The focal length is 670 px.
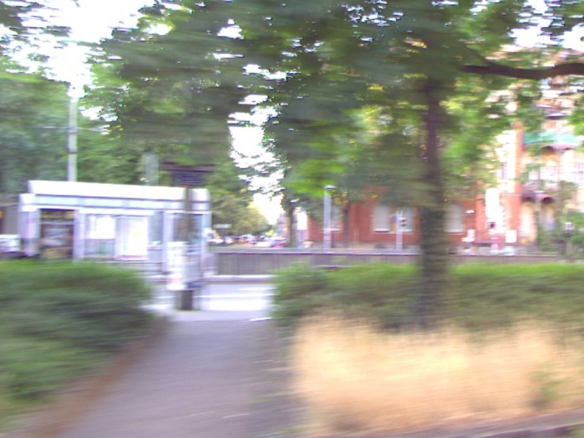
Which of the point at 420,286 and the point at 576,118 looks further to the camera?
the point at 576,118

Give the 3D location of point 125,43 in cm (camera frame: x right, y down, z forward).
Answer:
(-129, -131, 531)

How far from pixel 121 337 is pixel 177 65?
3429 millimetres

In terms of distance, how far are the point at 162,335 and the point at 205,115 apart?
4.17 m

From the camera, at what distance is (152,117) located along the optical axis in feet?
18.4

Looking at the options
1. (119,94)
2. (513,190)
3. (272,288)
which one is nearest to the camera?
(119,94)

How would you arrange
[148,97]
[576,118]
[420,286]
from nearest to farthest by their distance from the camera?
1. [148,97]
2. [420,286]
3. [576,118]

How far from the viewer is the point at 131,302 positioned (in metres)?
8.90

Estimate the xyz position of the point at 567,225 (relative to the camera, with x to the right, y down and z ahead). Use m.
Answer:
(22.53, 0.49, 53.96)

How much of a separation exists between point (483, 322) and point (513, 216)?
49718mm

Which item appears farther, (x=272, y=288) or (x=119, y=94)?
(x=272, y=288)

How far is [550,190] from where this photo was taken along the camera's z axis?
54.2 m

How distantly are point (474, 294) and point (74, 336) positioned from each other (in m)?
5.86

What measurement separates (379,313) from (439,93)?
2.81 metres

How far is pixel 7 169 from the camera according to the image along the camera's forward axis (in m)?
42.4

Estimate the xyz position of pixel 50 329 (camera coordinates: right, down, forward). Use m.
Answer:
(-2.28, 1.00, 6.43)

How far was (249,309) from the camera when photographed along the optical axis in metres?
11.9

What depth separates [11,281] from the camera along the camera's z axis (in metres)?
8.35

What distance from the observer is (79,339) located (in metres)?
6.86

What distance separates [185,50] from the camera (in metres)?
5.61

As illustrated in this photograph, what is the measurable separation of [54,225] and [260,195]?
24.7 m

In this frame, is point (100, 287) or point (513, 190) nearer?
point (100, 287)

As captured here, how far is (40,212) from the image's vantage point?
2003 centimetres
